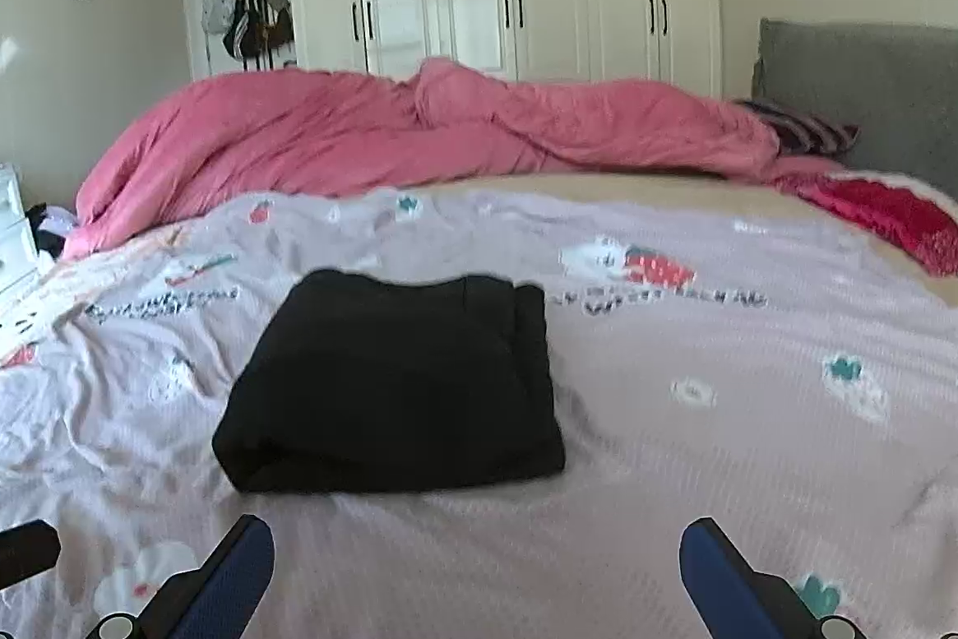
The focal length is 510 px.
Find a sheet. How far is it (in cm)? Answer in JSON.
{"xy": [727, 433], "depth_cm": 29.4}
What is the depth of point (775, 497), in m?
0.238
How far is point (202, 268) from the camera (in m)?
0.615
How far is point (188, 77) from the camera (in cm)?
262.1
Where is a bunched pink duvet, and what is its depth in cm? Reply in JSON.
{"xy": [397, 130], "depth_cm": 117.9}
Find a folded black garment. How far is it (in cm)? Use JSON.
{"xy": [392, 385], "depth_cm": 27.5}
